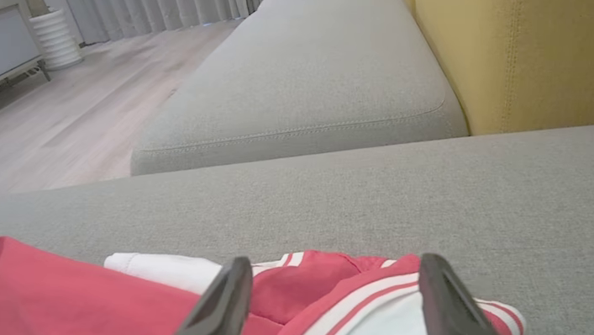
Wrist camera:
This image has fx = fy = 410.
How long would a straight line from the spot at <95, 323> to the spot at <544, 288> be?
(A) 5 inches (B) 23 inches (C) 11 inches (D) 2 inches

C

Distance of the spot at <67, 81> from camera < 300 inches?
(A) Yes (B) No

A

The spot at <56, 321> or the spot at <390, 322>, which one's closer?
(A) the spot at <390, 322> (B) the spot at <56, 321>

A

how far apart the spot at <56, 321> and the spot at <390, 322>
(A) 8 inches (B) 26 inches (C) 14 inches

A

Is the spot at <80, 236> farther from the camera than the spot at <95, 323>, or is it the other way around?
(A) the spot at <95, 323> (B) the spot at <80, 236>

B

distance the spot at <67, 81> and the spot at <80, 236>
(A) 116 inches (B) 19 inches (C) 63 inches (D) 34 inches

A

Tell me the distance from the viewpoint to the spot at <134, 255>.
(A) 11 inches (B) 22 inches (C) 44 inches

A

